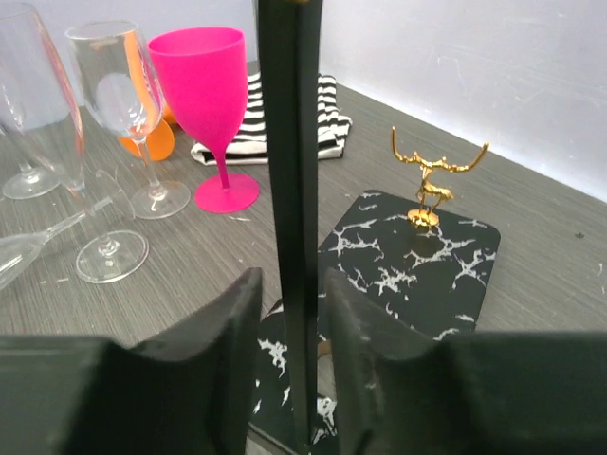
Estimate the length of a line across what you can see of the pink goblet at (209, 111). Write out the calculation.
Physical size ~ 18.3 cm
Endpoints: (193, 27), (230, 212)
Size in the image = sqrt((230 - 193)**2 + (212 - 27)**2) = 189 px
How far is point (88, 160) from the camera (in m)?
0.492
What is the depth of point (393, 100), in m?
0.609
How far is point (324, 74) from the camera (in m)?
0.717
